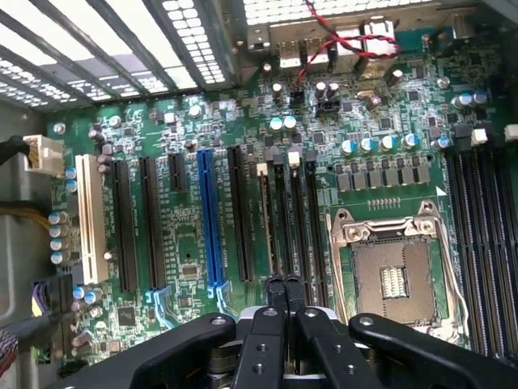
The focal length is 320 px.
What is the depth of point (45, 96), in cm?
20.5
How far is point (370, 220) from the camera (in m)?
0.210
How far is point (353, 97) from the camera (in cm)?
21.8
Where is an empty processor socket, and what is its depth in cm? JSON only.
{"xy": [394, 276], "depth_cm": 20.9}
